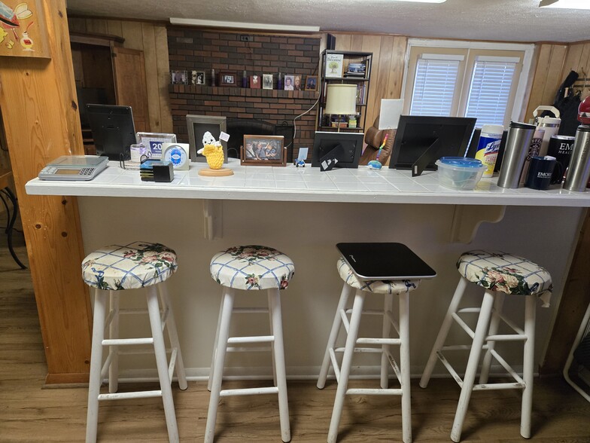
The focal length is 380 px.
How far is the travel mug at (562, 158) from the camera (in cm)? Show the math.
Edge pixels: (563, 135), (552, 184)
Actual size ≈ 19.2 cm
Apparent size = √((563 − 552)² + (184 − 135)²) = 50 px
Depth = focal length × actual size ÷ apparent size = 380 × 19.2 ÷ 50 = 145.9 cm
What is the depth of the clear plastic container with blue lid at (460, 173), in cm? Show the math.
Edge pixels: (437, 171), (484, 171)
Actual size ≈ 16.5 cm
Apparent size = 484 − 437 = 47 px
Depth = focal length × actual size ÷ apparent size = 380 × 16.5 ÷ 47 = 133.4 cm
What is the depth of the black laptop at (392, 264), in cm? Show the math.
Edge pixels: (335, 245), (436, 275)
Actual size ≈ 38.1 cm
Apparent size = √((436 − 335)² + (275 − 245)²) = 105 px
Depth = focal length × actual size ÷ apparent size = 380 × 38.1 ÷ 105 = 137.9 cm
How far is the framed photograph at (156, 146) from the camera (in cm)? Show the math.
Edge pixels: (136, 140), (176, 142)
Actual size ≈ 15.2 cm
Apparent size = √((176 − 136)² + (142 − 140)²) = 40 px
Depth = focal length × actual size ÷ apparent size = 380 × 15.2 ÷ 40 = 144.4 cm
